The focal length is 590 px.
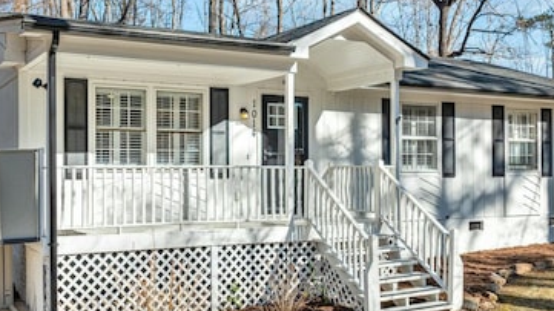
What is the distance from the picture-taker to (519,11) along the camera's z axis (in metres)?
22.9

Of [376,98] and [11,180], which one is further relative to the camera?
[376,98]

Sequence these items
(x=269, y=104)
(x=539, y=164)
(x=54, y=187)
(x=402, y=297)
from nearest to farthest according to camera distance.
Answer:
(x=54, y=187) < (x=402, y=297) < (x=269, y=104) < (x=539, y=164)

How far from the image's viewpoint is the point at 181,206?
7.36 m

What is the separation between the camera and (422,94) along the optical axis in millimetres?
10735

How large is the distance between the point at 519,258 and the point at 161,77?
22.5 ft

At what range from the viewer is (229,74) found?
8.18 metres

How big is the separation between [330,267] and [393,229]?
120 centimetres

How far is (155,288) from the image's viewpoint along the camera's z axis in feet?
22.8

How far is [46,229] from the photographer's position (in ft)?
21.4

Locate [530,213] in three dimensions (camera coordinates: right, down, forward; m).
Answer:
(5.03, 1.17, 12.06)

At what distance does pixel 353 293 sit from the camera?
24.2 ft

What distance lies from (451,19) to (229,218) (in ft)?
59.6

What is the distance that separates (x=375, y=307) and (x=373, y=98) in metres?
4.51

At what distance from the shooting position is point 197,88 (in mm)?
8815

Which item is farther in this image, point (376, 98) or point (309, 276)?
point (376, 98)

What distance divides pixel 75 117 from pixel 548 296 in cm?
686

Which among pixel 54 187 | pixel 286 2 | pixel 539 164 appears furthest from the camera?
pixel 286 2

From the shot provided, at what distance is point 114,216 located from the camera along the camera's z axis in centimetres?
693

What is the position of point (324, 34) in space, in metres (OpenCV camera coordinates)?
(0.63, -1.61, 7.96)

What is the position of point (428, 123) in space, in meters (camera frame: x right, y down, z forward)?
(2.76, -0.58, 11.00)

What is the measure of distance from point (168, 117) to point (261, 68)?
1789mm

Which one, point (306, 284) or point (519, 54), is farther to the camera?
point (519, 54)
